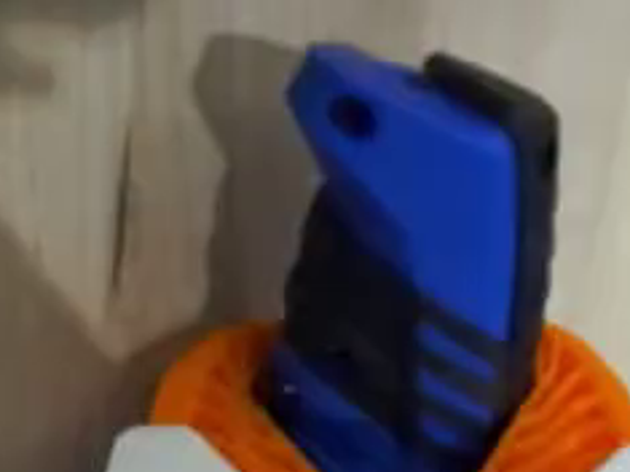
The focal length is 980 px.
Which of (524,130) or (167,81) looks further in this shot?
(167,81)

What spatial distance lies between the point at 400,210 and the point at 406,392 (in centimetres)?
3.0

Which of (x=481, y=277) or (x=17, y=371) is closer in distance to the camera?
(x=481, y=277)

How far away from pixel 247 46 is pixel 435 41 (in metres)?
0.05

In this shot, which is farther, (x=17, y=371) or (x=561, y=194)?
(x=561, y=194)

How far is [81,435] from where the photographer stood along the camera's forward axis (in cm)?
18.6

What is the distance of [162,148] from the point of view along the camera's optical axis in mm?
178

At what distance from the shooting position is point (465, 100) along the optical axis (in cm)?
15.9

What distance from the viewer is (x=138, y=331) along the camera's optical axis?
0.19 meters

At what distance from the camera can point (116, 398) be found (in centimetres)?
18.8

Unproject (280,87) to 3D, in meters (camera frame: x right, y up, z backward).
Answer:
(-0.006, 0.028, -0.189)

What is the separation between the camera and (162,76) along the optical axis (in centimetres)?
17.4

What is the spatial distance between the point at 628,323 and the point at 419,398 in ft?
0.48

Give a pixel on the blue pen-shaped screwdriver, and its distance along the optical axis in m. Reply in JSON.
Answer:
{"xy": [411, 229], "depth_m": 0.157}

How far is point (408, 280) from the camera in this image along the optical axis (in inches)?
6.23

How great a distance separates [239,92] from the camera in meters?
0.18

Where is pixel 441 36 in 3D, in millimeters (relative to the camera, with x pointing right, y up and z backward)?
(27, 42, -208)

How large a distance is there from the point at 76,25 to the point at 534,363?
0.303 feet
